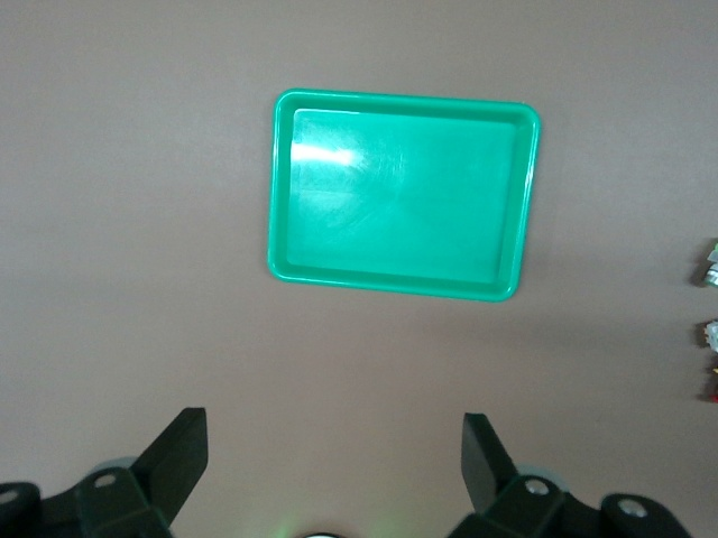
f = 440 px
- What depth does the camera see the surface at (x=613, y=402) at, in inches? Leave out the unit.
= 24.3
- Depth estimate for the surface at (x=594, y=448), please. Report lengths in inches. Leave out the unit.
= 24.8
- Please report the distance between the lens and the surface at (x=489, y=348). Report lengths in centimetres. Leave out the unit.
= 61.6
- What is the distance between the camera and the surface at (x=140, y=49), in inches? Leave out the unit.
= 22.8
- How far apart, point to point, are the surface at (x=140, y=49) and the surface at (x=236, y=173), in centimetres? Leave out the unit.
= 20.5
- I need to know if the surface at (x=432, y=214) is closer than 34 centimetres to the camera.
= nope
